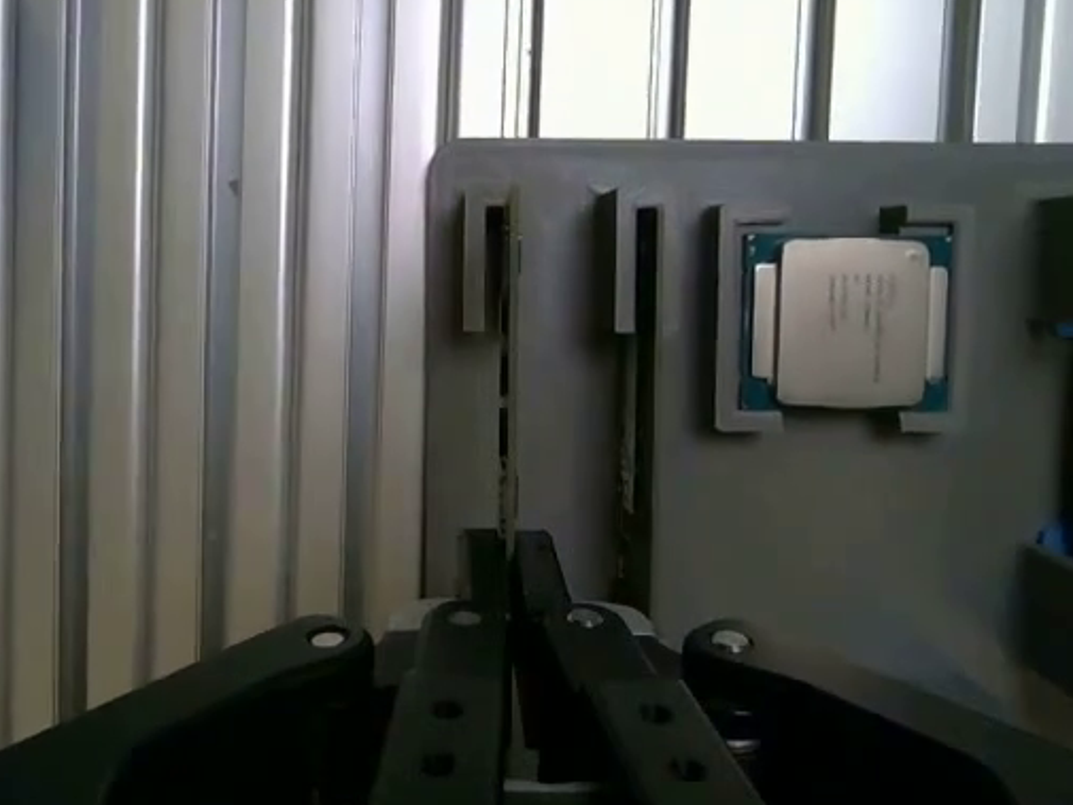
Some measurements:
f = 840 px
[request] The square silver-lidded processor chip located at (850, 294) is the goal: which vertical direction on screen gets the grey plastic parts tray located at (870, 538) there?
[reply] up
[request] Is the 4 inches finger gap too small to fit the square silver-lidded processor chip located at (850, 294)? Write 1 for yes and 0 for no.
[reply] 0
